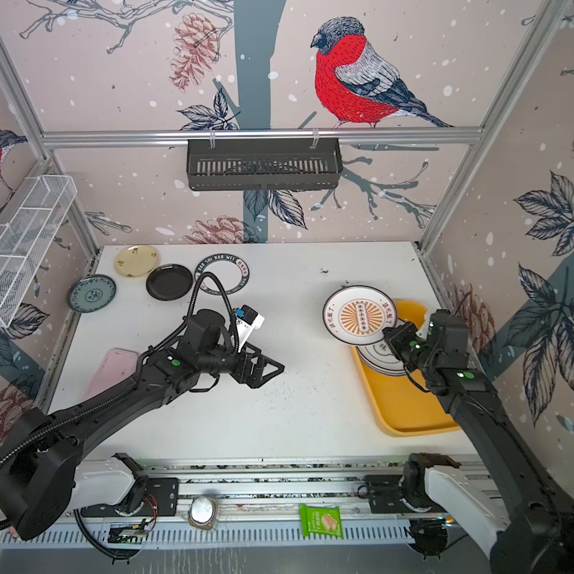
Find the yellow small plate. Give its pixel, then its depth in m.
(143, 260), 1.185 m
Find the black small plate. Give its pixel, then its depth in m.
(171, 281), 1.101 m
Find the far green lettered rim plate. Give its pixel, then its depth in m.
(242, 266), 1.159 m
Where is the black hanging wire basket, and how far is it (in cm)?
(315, 163), 95.0 cm
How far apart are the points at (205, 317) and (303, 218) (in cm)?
68.3
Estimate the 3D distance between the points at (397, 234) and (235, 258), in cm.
57.7
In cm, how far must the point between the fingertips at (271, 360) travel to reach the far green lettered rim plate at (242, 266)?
45.2
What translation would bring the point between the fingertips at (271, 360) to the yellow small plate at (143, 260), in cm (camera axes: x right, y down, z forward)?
-40.0, -24.2, 41.6
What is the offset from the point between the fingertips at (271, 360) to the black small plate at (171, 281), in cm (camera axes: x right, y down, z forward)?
-29.0, -17.0, 33.2
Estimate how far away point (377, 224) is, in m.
1.206
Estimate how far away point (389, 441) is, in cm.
82.8
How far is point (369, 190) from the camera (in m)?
1.108
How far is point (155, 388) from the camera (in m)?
0.550
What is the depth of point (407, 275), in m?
1.158
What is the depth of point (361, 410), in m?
0.867
